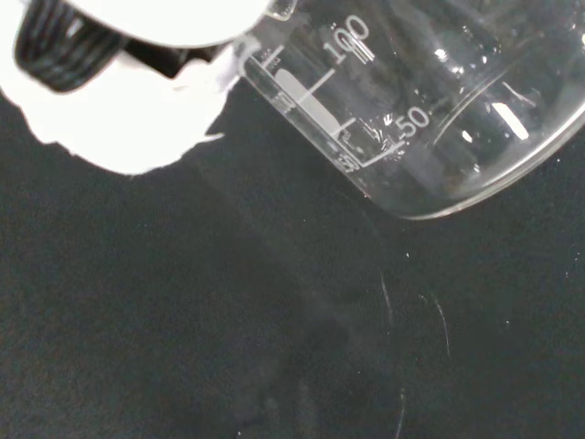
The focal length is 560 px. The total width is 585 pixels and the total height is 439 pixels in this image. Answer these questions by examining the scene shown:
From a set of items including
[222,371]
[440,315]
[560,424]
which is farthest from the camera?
[560,424]

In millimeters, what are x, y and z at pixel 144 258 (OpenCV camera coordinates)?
(-66, 17, 247)

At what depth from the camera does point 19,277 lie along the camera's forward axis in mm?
229

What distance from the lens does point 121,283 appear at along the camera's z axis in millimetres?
243

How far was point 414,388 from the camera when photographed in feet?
0.98

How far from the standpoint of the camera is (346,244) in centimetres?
28.3

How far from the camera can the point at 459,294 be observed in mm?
309

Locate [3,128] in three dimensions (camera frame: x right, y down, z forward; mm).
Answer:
(-117, -37, 226)

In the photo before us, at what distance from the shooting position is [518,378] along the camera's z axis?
32.4 cm

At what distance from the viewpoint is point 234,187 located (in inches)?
10.29

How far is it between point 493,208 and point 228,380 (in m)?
0.17

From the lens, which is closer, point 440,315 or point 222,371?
point 222,371

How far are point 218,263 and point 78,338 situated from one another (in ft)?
0.22

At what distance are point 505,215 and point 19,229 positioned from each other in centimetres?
24.9

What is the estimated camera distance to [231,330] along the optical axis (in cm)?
26.1

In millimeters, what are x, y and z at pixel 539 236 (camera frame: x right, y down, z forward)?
(143, 9, 329)

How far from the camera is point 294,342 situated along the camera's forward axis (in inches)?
10.75

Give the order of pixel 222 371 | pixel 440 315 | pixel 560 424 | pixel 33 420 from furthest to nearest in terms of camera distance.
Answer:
pixel 560 424, pixel 440 315, pixel 222 371, pixel 33 420

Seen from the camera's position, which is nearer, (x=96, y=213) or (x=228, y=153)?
(x=96, y=213)

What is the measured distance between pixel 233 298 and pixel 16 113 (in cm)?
12.0

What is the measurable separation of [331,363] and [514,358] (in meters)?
0.12

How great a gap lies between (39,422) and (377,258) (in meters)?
0.17

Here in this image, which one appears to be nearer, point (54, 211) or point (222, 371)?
point (54, 211)
